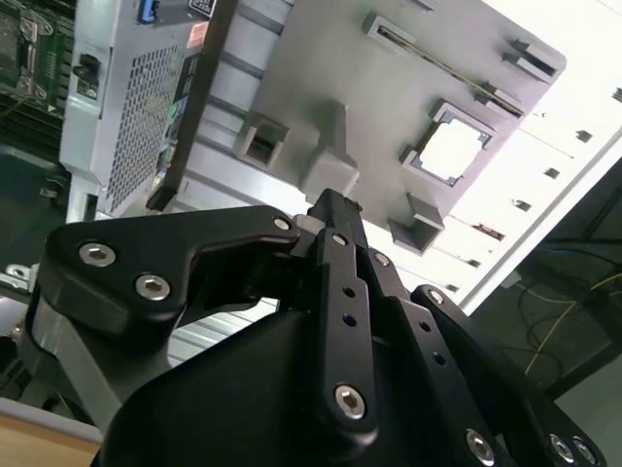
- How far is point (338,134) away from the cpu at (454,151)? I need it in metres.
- ~0.133 metres
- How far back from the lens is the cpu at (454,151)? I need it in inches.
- ~13.3 inches
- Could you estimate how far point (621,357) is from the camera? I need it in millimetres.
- ~1549 millimetres
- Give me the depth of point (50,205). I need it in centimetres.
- ~32.6 centimetres
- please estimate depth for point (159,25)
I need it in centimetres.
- ~21.1 centimetres
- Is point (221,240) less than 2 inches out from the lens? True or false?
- False
